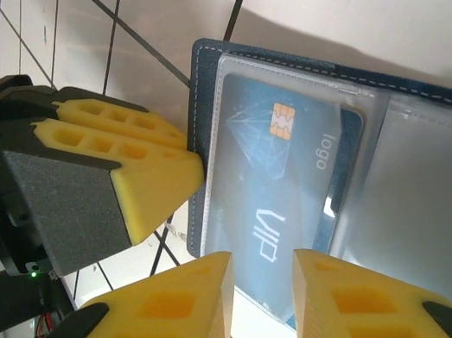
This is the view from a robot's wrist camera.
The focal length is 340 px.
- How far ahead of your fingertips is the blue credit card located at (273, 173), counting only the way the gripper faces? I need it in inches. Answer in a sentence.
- Measured along the approach axis, the fingertips are short of the blue credit card located at (273, 173) by 1.3 inches.
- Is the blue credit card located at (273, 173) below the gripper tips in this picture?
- No.
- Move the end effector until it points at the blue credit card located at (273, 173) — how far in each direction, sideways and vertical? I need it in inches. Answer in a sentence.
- The in-plane displacement between the gripper axis and the blue credit card located at (273, 173) amounts to 0.2 inches right and 0.4 inches up.
